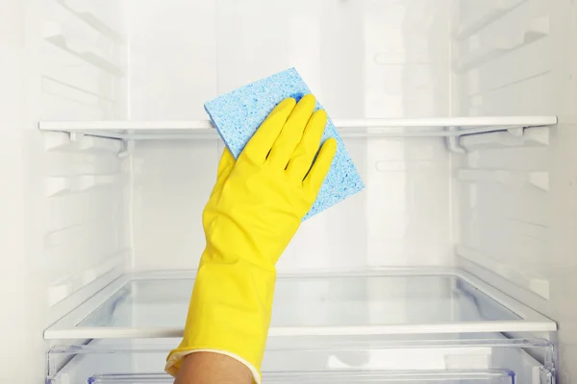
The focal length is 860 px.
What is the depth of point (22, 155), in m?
0.76
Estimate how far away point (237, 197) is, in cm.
75.1
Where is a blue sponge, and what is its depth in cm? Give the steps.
Position in the image: (257, 108)
Edges: (232, 91), (361, 189)
Apparent size = sqrt((361 - 232)**2 + (189 - 91)**2) = 162 px
Physical size ~ 14.7 cm
Depth = focal length * physical size / apparent size = 860 * 14.7 / 162 = 78.0 cm
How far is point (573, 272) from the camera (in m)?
0.77
